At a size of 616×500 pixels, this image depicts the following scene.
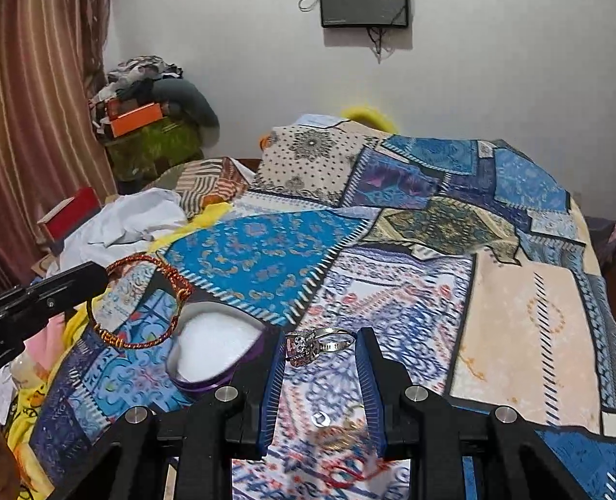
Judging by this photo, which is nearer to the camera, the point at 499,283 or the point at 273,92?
the point at 499,283

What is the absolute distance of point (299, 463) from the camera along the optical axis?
6.06 inches

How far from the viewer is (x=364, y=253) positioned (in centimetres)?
36.5

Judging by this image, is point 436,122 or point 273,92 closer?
point 436,122

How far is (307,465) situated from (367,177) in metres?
0.590

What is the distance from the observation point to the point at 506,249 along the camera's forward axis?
0.352m

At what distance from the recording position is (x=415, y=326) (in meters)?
0.232

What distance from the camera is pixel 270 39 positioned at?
1.260 metres

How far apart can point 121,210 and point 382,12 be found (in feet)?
4.218

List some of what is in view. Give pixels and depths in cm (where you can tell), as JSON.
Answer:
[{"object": "white wall", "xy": [543, 64]}, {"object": "heart-shaped purple box", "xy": [216, 348], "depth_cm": 25.3}, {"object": "silver ring", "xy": [322, 346]}]

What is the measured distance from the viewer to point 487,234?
42.0cm

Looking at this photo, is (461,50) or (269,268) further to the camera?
(461,50)

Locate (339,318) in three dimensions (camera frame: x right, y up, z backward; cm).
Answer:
(3.3, -7.0, -30.2)

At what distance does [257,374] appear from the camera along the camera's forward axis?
89 mm

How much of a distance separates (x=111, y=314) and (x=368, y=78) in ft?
4.597

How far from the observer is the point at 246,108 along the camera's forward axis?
5.101 ft

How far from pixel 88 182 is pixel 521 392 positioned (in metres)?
2.030

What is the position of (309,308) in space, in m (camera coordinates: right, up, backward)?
(0.002, -0.062, -0.317)
